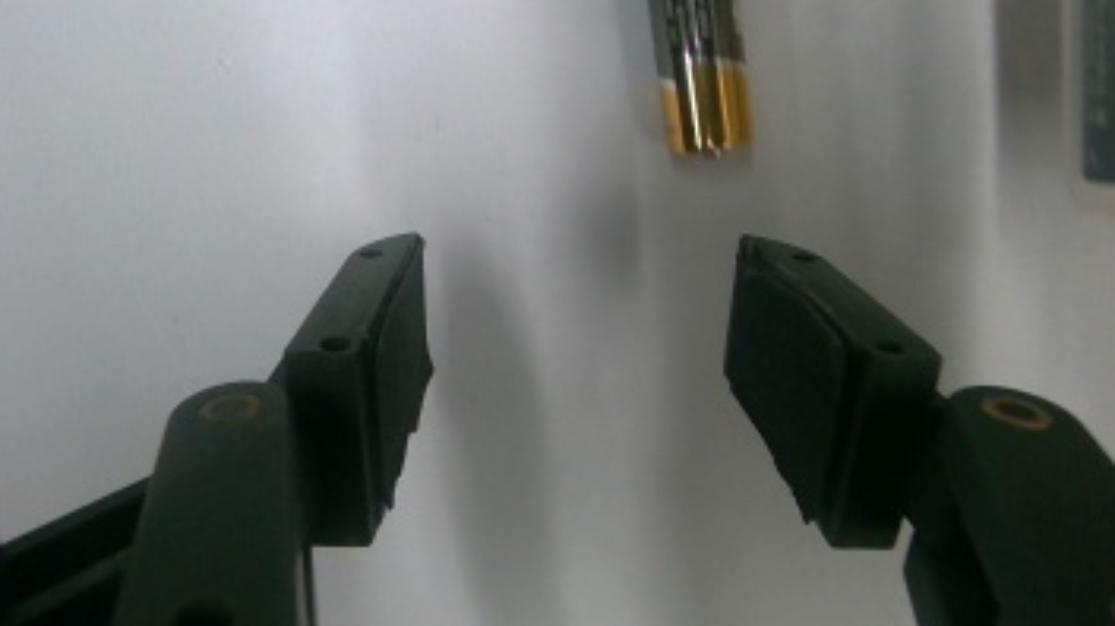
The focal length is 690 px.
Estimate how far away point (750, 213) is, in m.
0.13
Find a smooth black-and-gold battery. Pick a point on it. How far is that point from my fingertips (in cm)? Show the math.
Where the fingertips would meet: at (577, 311), depth ≈ 11.2 cm
Smooth black-and-gold battery: at (718, 93), depth ≈ 10.8 cm
Forward = object depth - fingertip depth = 10.8 - 11.2 = -0.4 cm
Right of the fingertips ≈ 2.2 cm
Down from the fingertips ≈ -3.4 cm
Total distance = √(forward² + right² + down²) = √((-0.4)² + 2.2² + (-3.4)²) = 4.1 cm
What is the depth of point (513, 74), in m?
0.12
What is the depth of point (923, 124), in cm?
12.6
